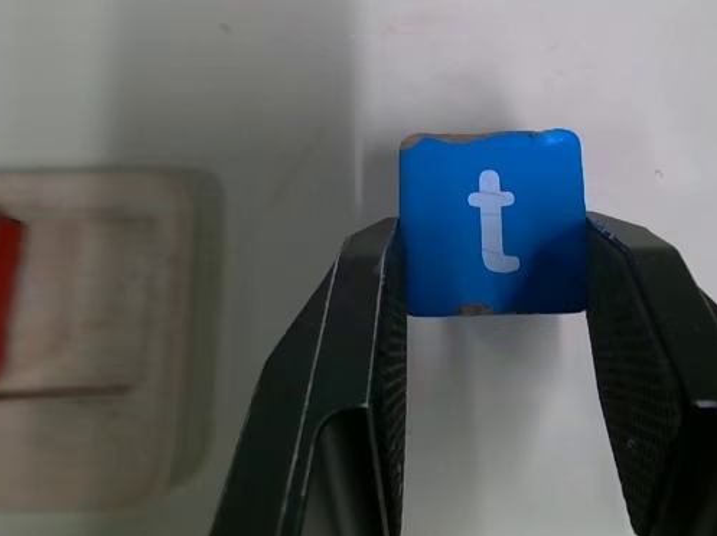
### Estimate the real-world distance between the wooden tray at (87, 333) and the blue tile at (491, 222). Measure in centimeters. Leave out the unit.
8.2

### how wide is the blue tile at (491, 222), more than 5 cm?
No.

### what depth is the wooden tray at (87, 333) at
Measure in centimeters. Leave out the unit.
11.1

